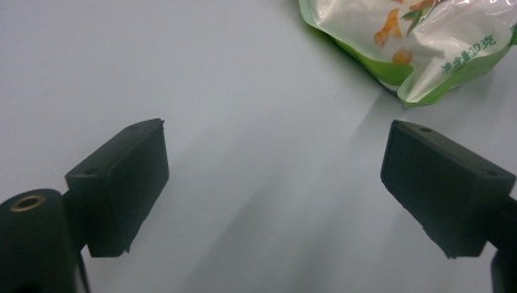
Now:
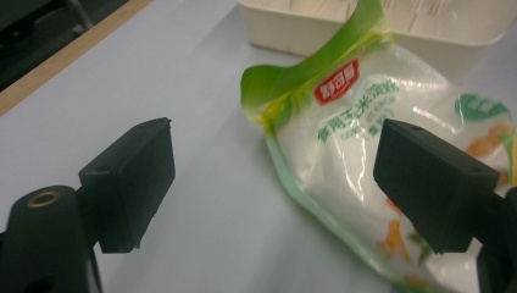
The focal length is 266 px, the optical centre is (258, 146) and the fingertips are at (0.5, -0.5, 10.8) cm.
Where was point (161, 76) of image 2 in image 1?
out of view
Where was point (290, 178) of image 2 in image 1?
[309, 11]
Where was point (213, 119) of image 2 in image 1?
out of view
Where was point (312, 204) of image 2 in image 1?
[326, 31]
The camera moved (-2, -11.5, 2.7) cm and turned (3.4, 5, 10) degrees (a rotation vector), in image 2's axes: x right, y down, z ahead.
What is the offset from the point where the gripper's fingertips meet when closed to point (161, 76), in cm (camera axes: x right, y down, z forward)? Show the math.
In image 1: out of view, so can't triangulate
Depth ≈ 28.2 cm
Right of the camera = (x − centre x) × depth / focal length = (161 − 258) × 28.2 / 266 = -10.3 cm
Down from the camera = (y − centre y) × depth / focal length = (76 − 146) × 28.2 / 266 = -7.4 cm
Offset = (right, down, depth) − fingertips = (-10.3, -7.4, 28.2) − (0.5, -0.5, 10.8) = (-10.8, -6.9, 17.4) cm
Between the fingers? no
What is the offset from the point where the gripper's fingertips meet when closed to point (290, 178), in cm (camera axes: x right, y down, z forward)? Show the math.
In image 1: (309, 11)
Lens distortion: small
Corrected for the turn = (309, 11) rotated by (-3.4, -5, -10) degrees = (262, 27)
Shift in y = 27 − 178 = -151 px
Pixels from centre = 27 − 146 = -119 px
Depth = (focal length × move down − pixels from centre × move ahead) / shift = (266 × (-11.5) − (-119) × 2.7) / (-151) = (-3059 − (-321.3)) / (-151) = -2737.7 / (-151) = 18.1 cm
Right of the camera = (x − centre x) × depth / focal length = (290 − 258) × 18.1 / 266 = 2.2 cm
Down from the camera = (y − centre y) × depth / focal length = (178 − 146) × 18.1 / 266 = 2.2 cm
Offset = (right, down, depth) − fingertips = (2.2, 2.2, 18.1) − (0.5, -0.5, 10.8) = (1.7, 2.7, 7.3) cm
Between the fingers? no
